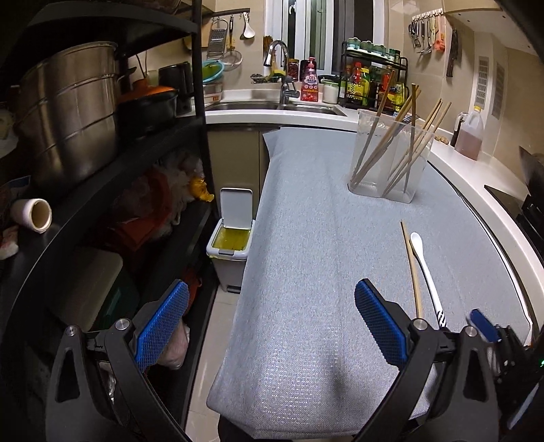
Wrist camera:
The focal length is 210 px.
- Point to a small bin, then give the depth in centimetres.
- (231, 238), 95.4 centimetres
- Give a pixel on a chopstick, and its distance along the optical axis in centimetres.
- (411, 265), 23.5 centimetres
- At which pixel can you see a black shelf rack, and how far away, in centimetres?
- (104, 172), 32.9 centimetres
